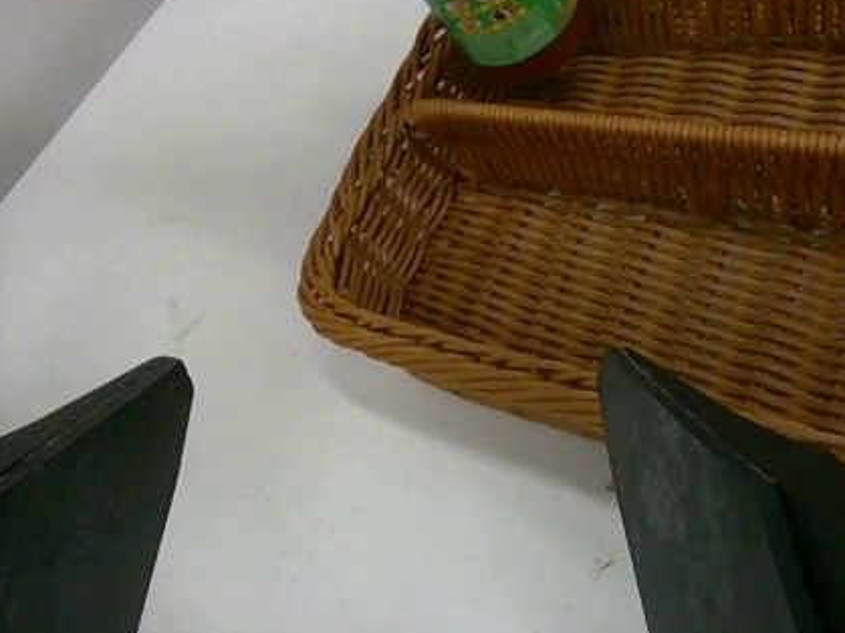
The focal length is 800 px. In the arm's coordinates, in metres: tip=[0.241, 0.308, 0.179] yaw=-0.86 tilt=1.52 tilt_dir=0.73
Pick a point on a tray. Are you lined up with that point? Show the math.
Tray: at (785, 190)
Where the gripper would land if lowered vertically: (629, 573)
Gap right in the image ≈ 0.082 m
Gap up in the image ≈ 0.104 m
Image right, in the arm's axes = (cos(yaw), sin(yaw)) = (cos(-0.86), sin(-0.86)) = (0.652, -0.758)
Image up, in the arm's axes = (-sin(yaw), cos(yaw)) = (0.758, 0.652)
Move = gap right × image right + gap up × image up = 0.082 × (0.652, -0.758) + 0.104 × (0.758, 0.652) = (0.132, 0.006) m
New position = tip + move = (0.241, 0.308) + (0.132, 0.006) = (0.373, 0.314) m
Distance to move = √(0.132² + 0.006²) = 0.132 m
Lined up (within 0.02 m)? 0.132 ≥ 0.02, so no
